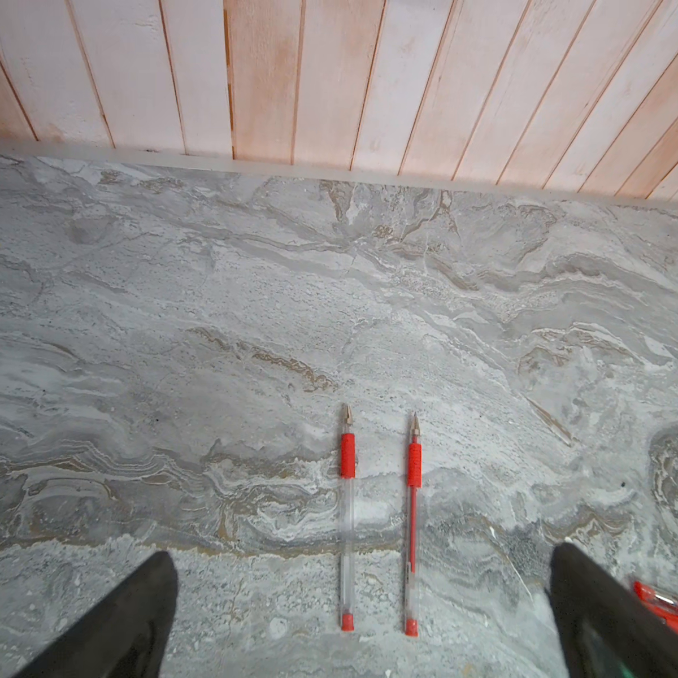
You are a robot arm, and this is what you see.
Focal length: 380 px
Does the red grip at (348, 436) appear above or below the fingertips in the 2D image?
Above.
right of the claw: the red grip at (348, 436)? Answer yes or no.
no
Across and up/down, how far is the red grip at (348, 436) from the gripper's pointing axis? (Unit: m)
0.011 m to the left and 0.091 m down.
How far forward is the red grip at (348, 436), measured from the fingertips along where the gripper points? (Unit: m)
Approximately 0.156 m.
